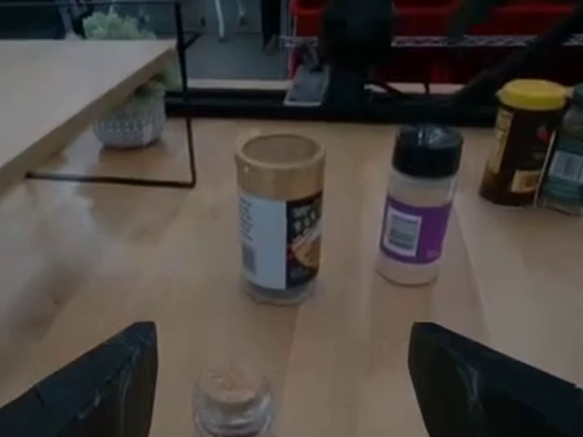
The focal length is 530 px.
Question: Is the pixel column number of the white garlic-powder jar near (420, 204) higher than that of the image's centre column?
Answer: yes

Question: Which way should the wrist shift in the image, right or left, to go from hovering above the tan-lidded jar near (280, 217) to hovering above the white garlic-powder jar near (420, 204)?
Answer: right

